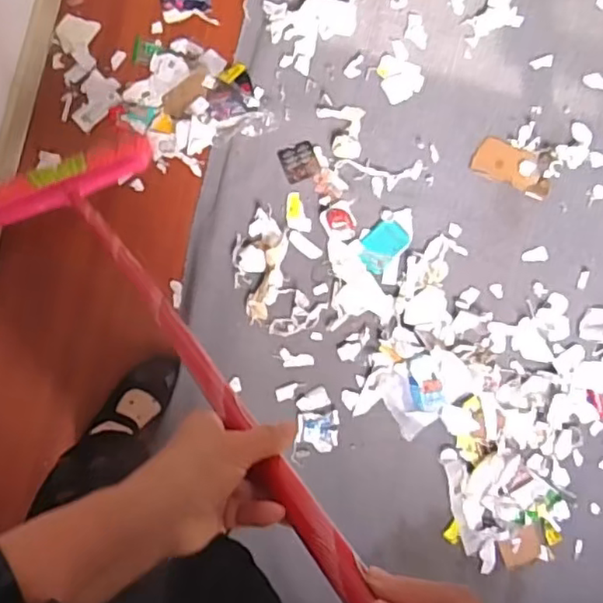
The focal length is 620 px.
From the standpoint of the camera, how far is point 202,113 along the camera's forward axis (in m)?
1.259

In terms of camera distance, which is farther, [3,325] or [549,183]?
[549,183]

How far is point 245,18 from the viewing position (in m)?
1.295

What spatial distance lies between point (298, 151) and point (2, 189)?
58.6 cm

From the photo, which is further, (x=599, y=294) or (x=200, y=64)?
(x=599, y=294)

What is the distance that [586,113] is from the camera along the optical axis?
1.438 m

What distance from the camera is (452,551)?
4.392ft

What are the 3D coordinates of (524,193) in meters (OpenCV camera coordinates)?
(0.488, -0.239, 1.391)

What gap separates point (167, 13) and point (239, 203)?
1.389ft

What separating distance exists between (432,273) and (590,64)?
0.600m

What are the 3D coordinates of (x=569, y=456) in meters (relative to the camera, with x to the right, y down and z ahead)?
(0.579, 0.336, 1.382)

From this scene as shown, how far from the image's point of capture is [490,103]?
1.393 m

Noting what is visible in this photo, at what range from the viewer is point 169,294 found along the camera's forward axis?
1.268m

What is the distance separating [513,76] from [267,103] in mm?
555

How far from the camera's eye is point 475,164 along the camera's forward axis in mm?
1379

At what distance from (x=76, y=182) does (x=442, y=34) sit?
0.853 meters

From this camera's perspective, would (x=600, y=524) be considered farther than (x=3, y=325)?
Yes

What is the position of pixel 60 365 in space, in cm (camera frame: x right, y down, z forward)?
(-48.8, 12.9, 122.8)

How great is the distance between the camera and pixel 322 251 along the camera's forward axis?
1309mm

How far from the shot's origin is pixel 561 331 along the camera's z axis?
1396mm

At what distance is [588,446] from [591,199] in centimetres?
54.3
